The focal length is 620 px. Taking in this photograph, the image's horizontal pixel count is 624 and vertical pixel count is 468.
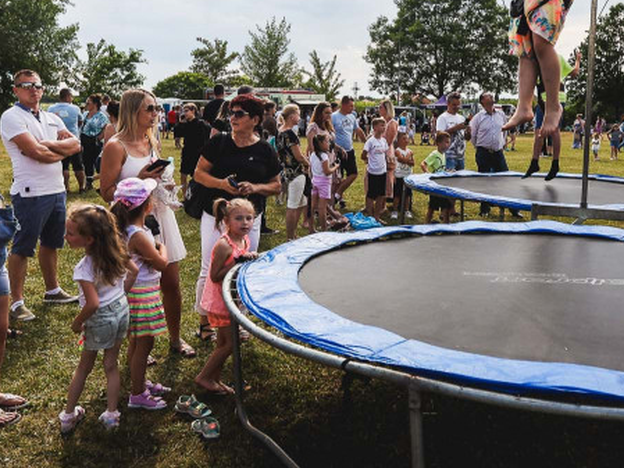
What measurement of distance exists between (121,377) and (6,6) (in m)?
23.2

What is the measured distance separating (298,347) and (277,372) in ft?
4.76

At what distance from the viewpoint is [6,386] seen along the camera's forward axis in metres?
2.93

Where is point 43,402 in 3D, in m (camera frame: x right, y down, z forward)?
(-1.15, 0.71, 2.80)

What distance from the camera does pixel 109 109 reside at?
7523mm

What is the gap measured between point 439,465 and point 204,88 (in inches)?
1904

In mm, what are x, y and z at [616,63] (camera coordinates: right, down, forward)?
(18800, -10635, 37388)

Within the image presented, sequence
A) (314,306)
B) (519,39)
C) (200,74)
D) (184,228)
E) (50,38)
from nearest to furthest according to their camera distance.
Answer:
(314,306), (519,39), (184,228), (50,38), (200,74)

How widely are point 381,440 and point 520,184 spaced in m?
3.66

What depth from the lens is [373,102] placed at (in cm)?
4073

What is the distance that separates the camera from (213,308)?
2.86 m

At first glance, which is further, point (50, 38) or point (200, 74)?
point (200, 74)

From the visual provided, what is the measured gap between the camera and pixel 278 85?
134 ft

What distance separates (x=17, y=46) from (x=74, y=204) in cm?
2302

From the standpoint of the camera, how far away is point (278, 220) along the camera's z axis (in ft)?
22.2

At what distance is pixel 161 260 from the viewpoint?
8.43 ft

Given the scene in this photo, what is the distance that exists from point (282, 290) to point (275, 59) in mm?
39978

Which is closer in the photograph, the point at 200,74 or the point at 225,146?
the point at 225,146

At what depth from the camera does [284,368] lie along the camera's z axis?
322 centimetres

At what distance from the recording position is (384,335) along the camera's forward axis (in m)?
1.86

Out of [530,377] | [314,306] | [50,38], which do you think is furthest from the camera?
[50,38]

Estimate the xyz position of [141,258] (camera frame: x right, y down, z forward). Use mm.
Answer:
(-698, 91, 2587)

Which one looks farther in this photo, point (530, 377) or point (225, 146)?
point (225, 146)
